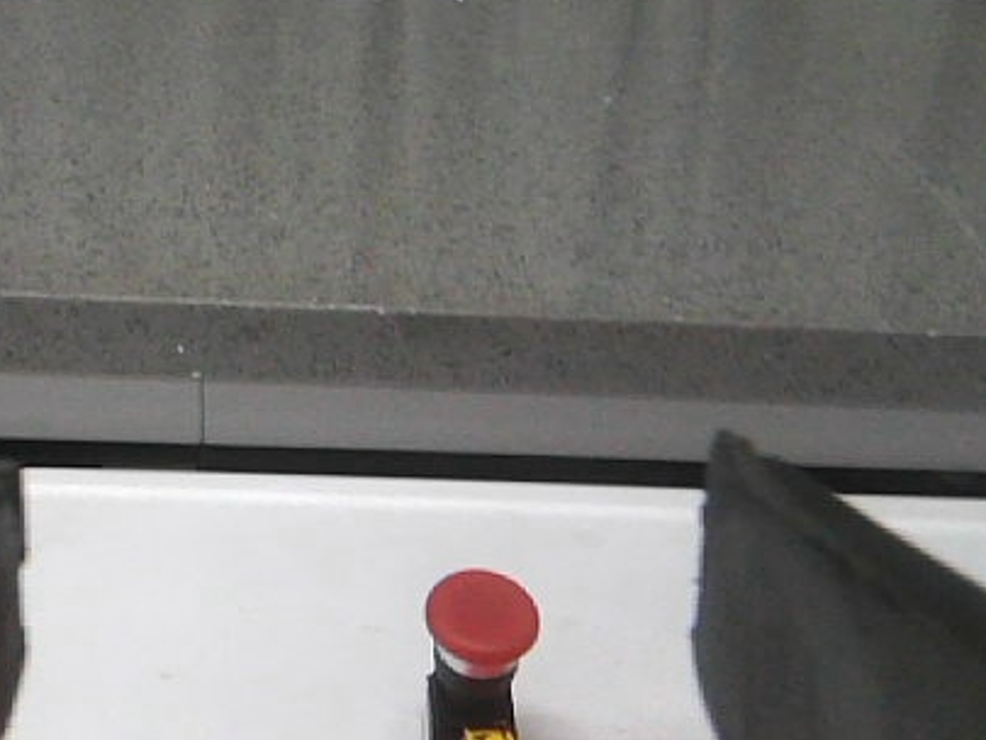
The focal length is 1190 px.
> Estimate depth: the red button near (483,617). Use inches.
15.7 inches or so.
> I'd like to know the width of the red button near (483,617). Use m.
About 0.037 meters.
